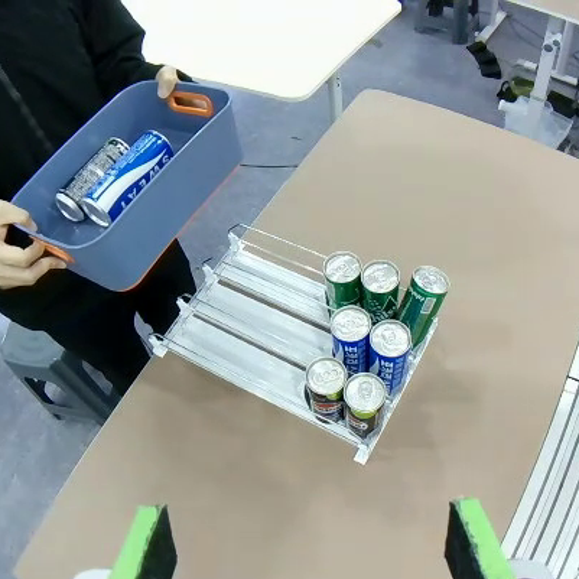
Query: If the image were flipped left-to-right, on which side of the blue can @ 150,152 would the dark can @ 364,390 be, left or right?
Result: left
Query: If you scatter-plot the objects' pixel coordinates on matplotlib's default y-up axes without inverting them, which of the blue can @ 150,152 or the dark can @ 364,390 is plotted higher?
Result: the dark can
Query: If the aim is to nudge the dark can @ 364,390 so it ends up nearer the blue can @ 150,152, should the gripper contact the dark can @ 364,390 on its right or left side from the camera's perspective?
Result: right
